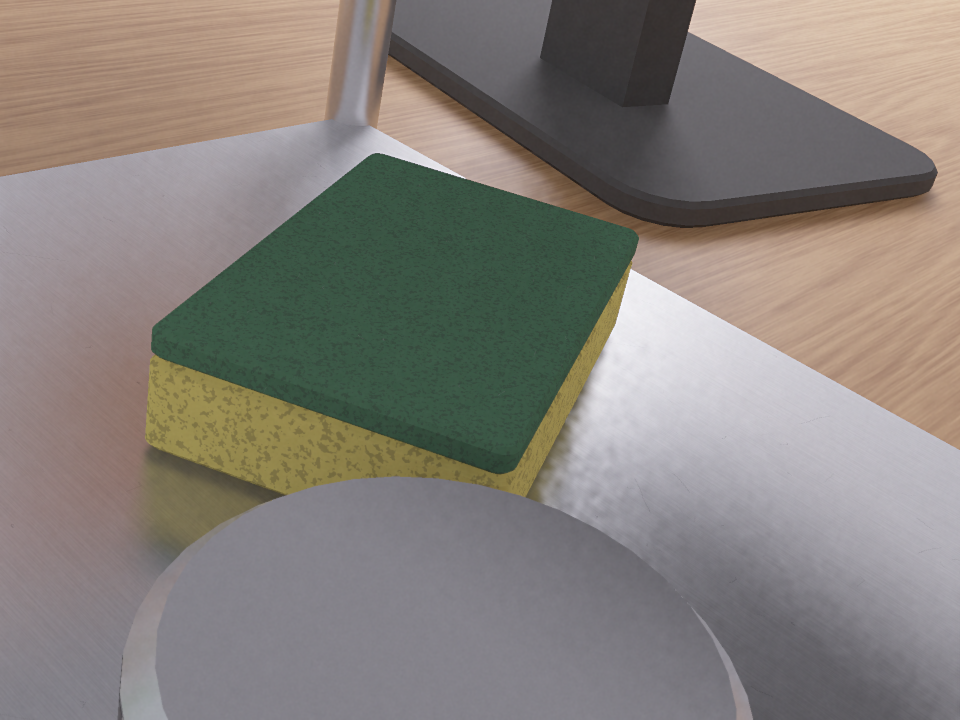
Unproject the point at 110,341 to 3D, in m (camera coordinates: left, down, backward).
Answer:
(0.082, -0.004, -0.284)

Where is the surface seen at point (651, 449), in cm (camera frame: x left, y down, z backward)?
(-3.8, 2.0, -28.7)

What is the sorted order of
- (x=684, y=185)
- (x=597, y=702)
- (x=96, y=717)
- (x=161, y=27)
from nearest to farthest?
(x=597, y=702) < (x=96, y=717) < (x=684, y=185) < (x=161, y=27)

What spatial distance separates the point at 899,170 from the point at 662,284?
159mm

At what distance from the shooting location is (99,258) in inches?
12.40

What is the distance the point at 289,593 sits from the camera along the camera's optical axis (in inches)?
6.84

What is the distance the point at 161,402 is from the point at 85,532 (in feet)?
0.10

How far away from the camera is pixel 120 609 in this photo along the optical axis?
0.703 ft

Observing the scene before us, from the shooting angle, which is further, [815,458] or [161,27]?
[161,27]

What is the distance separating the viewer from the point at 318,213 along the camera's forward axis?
0.29 meters

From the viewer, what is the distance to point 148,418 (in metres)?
0.25

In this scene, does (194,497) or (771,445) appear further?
(771,445)

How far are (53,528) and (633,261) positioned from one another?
22.6cm

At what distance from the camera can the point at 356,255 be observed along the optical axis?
28.0 centimetres

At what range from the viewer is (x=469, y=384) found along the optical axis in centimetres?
24.3

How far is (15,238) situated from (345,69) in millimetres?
137

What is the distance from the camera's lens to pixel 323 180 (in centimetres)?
38.0
